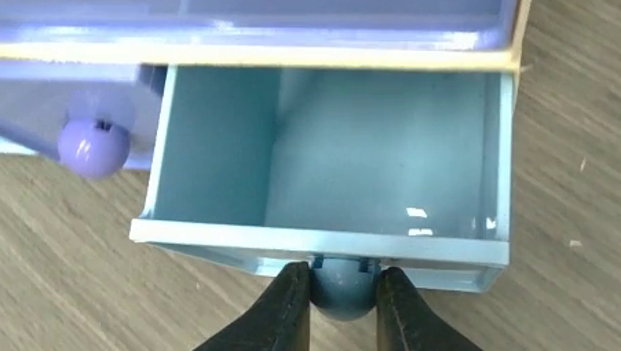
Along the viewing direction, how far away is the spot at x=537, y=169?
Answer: It's 181 mm away.
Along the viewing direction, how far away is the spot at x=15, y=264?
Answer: It's 216 mm away.
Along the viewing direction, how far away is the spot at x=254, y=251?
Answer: It's 135 mm away.
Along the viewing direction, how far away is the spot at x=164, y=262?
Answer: It's 203 mm away.
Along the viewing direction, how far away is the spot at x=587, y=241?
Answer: It's 172 mm away.
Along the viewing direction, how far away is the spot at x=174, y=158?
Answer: It's 136 mm away.
